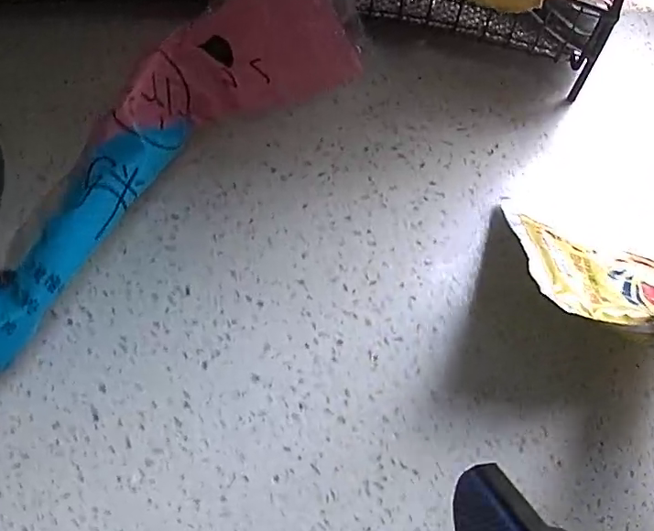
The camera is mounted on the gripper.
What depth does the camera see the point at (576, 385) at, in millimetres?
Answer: 190mm.
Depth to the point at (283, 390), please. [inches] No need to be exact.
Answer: 7in.
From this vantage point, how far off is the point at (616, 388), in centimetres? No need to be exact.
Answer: 19cm.
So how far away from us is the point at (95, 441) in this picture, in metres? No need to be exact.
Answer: 0.17m.
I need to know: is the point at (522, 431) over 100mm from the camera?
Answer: Yes.
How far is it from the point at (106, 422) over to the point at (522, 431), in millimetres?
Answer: 143mm.
